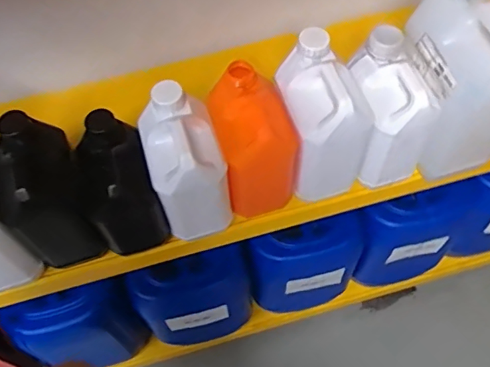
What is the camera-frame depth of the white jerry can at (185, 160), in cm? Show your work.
Edge pixels: (159, 81), (209, 235)
Physical span across the line of sight ≈ 24.1 cm
Apparent span = sqrt((209 - 159)^2 + (235 - 81)^2) = 162 px
Focal length ≈ 510 px
Depth = focal length * physical span / apparent span = 510 * 24.1 / 162 = 75.9 cm
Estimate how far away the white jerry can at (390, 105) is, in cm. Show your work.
Edge pixels: (384, 24), (399, 180)
Physical span across the line of sight ≈ 24.4 cm
Apparent span = sqrt((399 - 384)^2 + (180 - 24)^2) = 157 px
Depth = focal length * physical span / apparent span = 510 * 24.4 / 157 = 79.3 cm
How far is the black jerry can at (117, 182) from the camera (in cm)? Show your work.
Edge pixels: (92, 111), (138, 252)
Physical span across the line of sight ≈ 22.3 cm
Apparent span = sqrt((138 - 92)^2 + (252 - 111)^2) = 148 px
Depth = focal length * physical span / apparent span = 510 * 22.3 / 148 = 76.8 cm
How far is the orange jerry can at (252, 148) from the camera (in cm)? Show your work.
Edge pixels: (237, 60), (273, 211)
Physical span across the line of sight ≈ 23.7 cm
Apparent span = sqrt((273 - 237)^2 + (211 - 60)^2) = 155 px
Depth = focal length * physical span / apparent span = 510 * 23.7 / 155 = 78.0 cm
